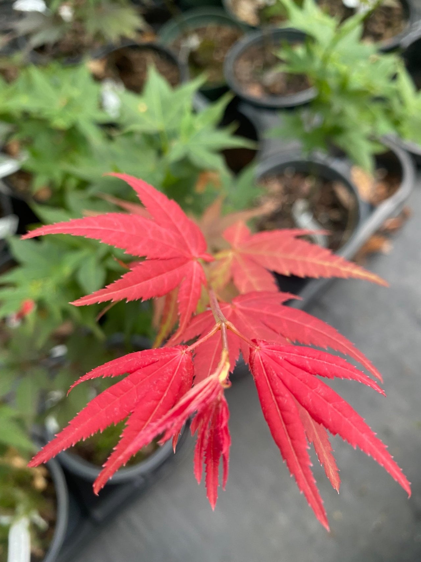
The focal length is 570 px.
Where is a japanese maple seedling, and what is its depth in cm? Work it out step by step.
Position in the image: (220, 345)
Edge pixels: (74, 219), (408, 492)
Apparent span = √((408 - 74)² + (492 - 219)²) = 431 px
True span ≈ 13.6 cm
Distance from the camera = focal length · true span / apparent span = 570 · 13.6 / 431 = 18.0 cm
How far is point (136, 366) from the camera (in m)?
0.173
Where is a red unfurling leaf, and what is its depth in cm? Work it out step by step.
Position in the image: (319, 398)
Edge pixels: (259, 341), (408, 483)
Apparent span = √((408 - 259)² + (483 - 341)²) = 206 px
True span ≈ 6.1 cm
Distance from the camera = focal length · true span / apparent span = 570 · 6.1 / 206 = 16.9 cm
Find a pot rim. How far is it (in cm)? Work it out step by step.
Position in the image: (321, 165)
Edge pixels: (276, 154), (367, 214)
Apparent span = √((367 - 276)² + (214 - 154)²) = 109 px
True span ≈ 8.4 cm
Distance from the camera = focal length · true span / apparent span = 570 · 8.4 / 109 = 43.9 cm
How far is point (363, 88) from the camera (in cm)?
31.4
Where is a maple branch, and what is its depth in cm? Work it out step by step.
Position in the image: (216, 307)
Edge pixels: (209, 288), (221, 322)
Apparent span = √((221 - 209)² + (322 - 288)²) = 36 px
True span ≈ 1.2 cm
Distance from the camera = focal length · true span / apparent span = 570 · 1.2 / 36 = 19.0 cm
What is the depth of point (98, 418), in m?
0.167
